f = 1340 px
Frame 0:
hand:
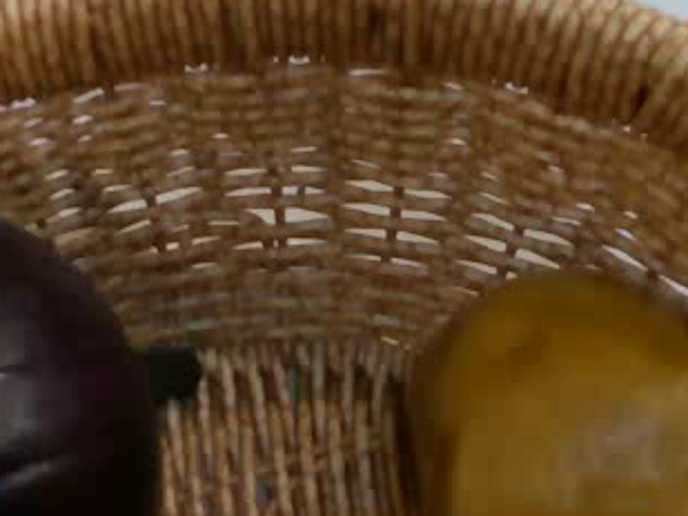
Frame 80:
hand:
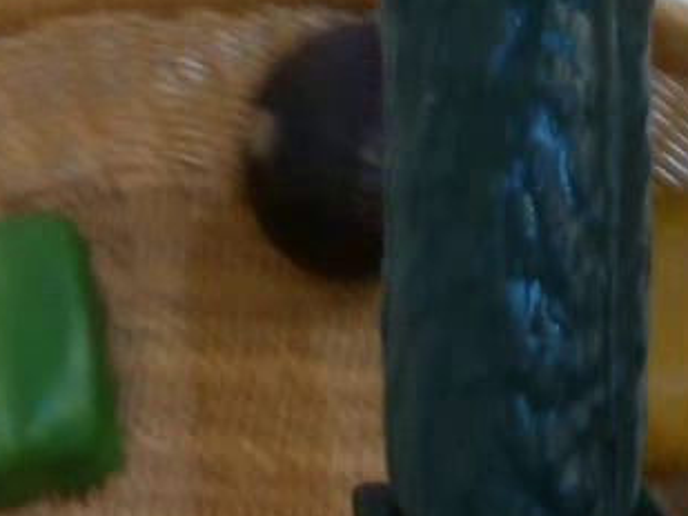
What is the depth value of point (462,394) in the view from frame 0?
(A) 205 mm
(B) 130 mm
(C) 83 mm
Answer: A
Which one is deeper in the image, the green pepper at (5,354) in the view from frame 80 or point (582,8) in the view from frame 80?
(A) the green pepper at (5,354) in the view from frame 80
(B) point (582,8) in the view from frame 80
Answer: A
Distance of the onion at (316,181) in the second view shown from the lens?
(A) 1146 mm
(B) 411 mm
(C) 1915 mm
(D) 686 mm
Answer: B
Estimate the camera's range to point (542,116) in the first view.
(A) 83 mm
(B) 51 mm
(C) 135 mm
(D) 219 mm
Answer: D
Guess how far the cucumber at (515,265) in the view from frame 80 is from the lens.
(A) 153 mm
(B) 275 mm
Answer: A
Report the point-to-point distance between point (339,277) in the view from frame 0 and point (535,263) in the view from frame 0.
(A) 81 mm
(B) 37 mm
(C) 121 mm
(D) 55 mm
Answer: B
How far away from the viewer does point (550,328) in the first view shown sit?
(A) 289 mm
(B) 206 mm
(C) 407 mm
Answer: B
